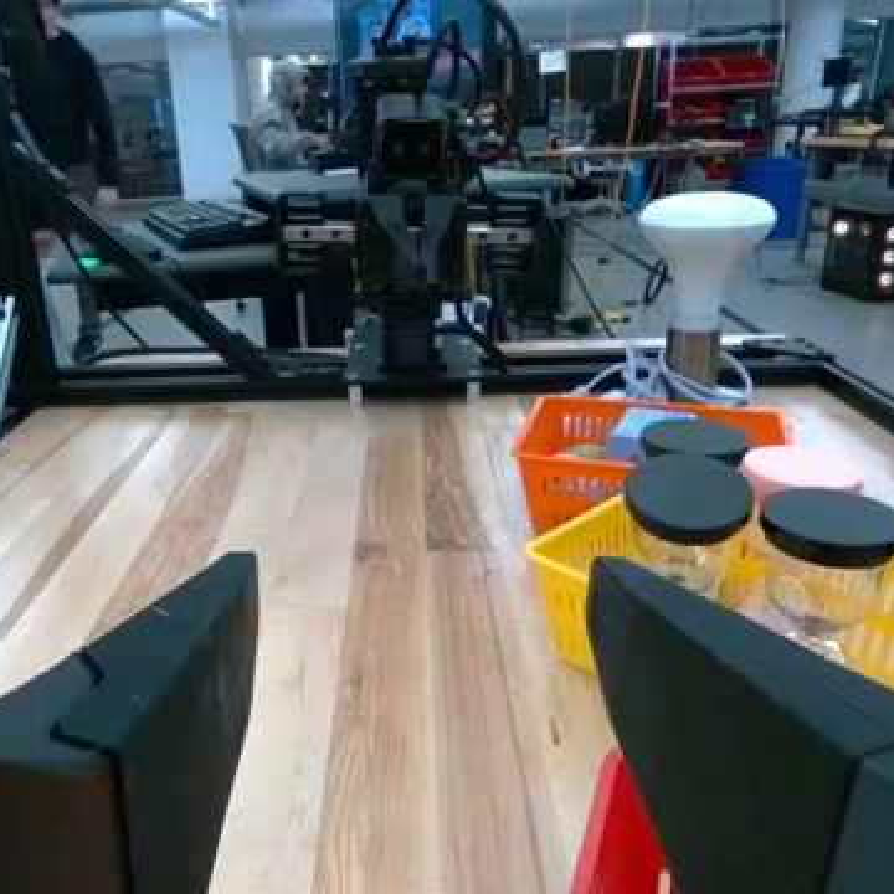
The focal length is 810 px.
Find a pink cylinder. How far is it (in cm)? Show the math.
Pixel: (785, 468)
Opposite edges: (746, 474), (853, 466)
Size in the image = √((853 − 746)² + (474 − 466)²) = 107 px
Physical size ≈ 4.3 cm
Distance from the camera = focal length × physical size / size in the image = 810 × 4.3 / 107 = 32.6 cm
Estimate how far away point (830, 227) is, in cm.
391.2
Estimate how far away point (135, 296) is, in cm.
84.4
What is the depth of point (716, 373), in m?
0.64
